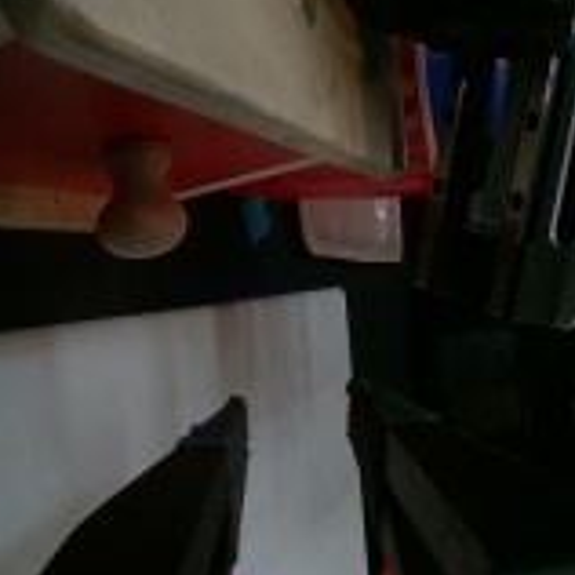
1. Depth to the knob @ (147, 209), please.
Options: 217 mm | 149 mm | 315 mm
149 mm
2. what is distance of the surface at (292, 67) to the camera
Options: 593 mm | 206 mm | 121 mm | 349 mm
121 mm
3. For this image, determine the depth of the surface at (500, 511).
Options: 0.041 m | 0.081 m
0.081 m
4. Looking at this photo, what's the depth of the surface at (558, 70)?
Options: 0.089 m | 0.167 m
0.167 m
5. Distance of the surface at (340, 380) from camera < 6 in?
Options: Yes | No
No
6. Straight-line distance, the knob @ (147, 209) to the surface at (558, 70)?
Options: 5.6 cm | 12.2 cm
12.2 cm
